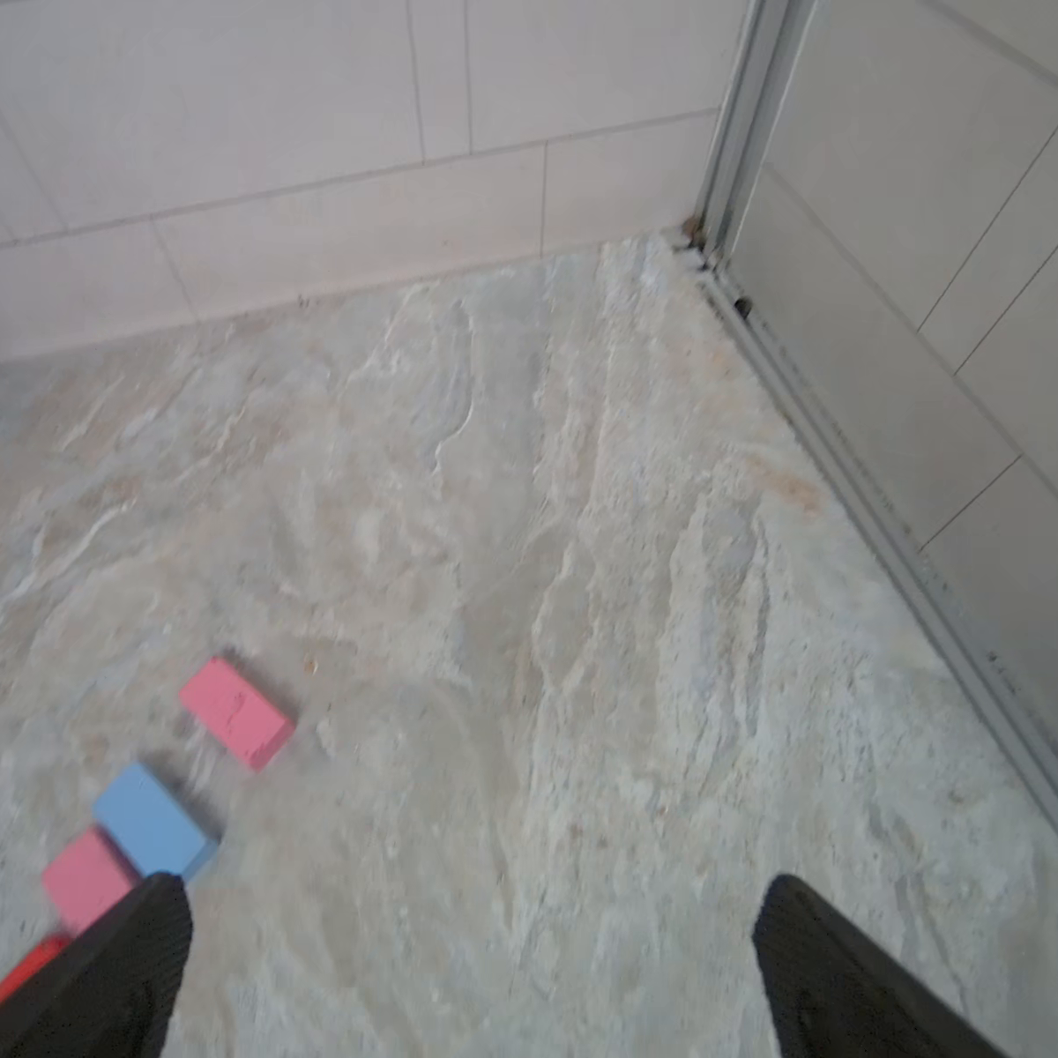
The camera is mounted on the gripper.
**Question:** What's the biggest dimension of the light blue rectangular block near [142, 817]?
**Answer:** 0.062 meters

